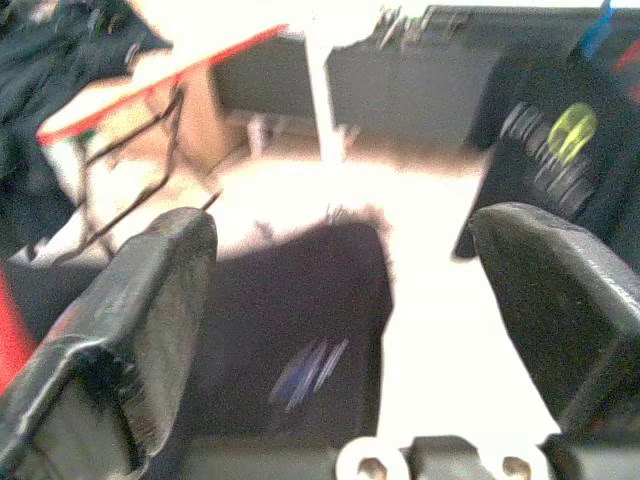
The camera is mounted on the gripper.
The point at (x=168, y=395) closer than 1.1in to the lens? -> No
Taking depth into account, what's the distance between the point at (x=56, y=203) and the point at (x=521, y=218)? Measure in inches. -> 29.3in
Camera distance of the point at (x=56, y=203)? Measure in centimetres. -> 65.5cm
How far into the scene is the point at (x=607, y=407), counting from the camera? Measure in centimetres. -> 6.3cm
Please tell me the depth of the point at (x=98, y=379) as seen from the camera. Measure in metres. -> 0.058m
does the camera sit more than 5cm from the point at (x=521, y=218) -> Yes
